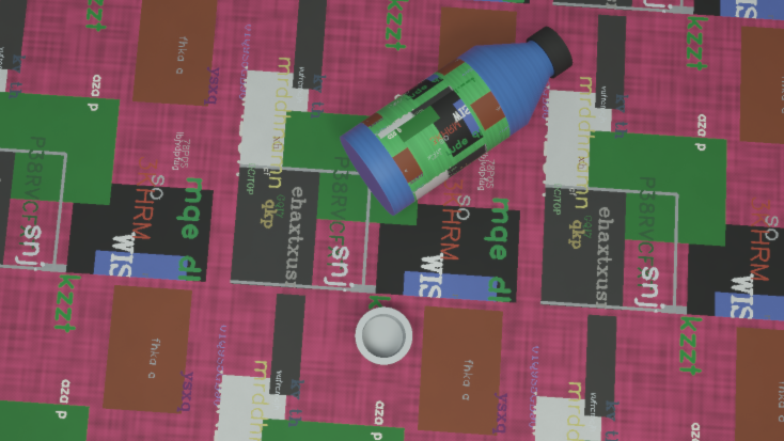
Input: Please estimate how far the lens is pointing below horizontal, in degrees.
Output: 82 deg
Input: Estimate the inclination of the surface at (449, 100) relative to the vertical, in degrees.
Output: 78 deg
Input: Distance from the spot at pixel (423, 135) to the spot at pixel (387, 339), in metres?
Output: 0.13 metres
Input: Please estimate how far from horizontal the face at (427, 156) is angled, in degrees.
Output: 29 deg
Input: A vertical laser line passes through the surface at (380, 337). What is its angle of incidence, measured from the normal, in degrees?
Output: 0 deg
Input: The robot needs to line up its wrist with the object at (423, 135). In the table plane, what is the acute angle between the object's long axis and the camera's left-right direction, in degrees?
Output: 35 deg
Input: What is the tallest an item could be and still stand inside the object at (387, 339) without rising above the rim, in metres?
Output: 0.02 metres
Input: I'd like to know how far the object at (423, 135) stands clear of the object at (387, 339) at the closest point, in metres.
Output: 0.06 metres
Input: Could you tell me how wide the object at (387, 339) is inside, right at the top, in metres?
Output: 0.03 metres
